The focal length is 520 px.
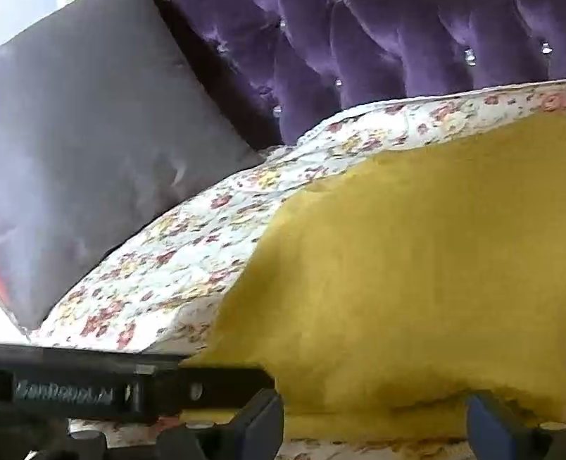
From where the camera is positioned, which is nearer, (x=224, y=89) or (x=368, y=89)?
(x=368, y=89)

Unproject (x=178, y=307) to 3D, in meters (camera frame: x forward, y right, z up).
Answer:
(0.388, -0.079, -0.056)

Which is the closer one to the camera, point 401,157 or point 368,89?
point 401,157

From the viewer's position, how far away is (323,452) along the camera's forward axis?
8.20 inches

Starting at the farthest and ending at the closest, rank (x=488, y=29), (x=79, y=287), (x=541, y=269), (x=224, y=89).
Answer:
(x=224, y=89), (x=79, y=287), (x=488, y=29), (x=541, y=269)

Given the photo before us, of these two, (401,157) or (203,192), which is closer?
(401,157)

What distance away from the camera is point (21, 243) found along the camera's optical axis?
57.3 centimetres

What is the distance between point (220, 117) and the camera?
659mm

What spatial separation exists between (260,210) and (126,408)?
33.9cm

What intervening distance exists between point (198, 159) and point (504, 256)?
456 mm

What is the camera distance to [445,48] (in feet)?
1.78

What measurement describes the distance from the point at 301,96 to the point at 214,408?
0.57 metres

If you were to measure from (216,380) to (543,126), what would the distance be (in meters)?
0.26

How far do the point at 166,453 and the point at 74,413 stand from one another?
8.4cm

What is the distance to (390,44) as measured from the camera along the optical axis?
1.938 feet

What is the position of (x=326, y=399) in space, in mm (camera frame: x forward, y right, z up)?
(217, 17, -72)

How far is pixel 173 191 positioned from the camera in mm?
623

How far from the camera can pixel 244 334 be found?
290mm

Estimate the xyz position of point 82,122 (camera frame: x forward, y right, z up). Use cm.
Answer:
(59.8, -24.5, 13.1)

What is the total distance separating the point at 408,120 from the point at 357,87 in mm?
151

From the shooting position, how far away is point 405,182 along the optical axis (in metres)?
0.33

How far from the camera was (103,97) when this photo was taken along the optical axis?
24.03 inches

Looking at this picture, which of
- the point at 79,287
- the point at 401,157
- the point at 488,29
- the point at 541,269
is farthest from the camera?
the point at 79,287
